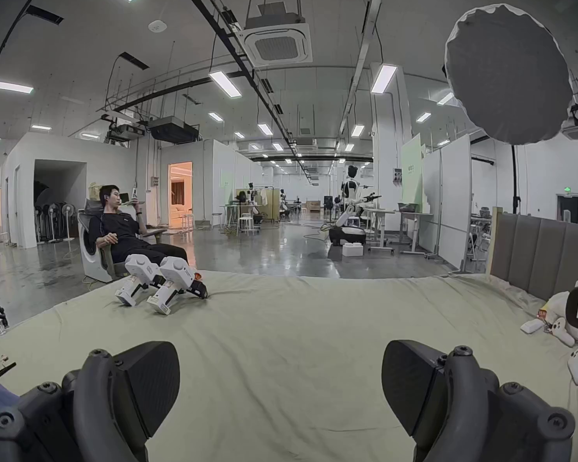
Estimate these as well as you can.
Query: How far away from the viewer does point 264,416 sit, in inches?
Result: 11.2
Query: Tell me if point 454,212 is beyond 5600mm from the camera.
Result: No.
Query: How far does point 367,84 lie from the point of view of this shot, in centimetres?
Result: 537.5
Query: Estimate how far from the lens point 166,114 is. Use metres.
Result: 5.802
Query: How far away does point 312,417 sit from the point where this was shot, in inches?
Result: 11.2
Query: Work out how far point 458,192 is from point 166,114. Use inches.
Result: 305.5
